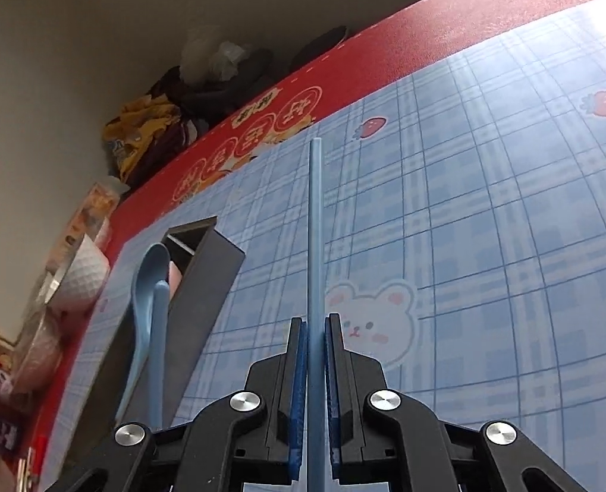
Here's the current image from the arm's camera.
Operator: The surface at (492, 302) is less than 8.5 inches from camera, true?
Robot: yes
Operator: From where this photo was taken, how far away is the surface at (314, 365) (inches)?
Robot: About 4.5 inches.
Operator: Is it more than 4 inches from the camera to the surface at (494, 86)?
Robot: yes
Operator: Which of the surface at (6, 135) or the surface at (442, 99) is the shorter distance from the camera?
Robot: The surface at (442, 99) is nearer the lens.
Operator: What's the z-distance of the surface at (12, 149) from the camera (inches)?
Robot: I'd say 30.9 inches.
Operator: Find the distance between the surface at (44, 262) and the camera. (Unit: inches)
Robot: About 32.1 inches.
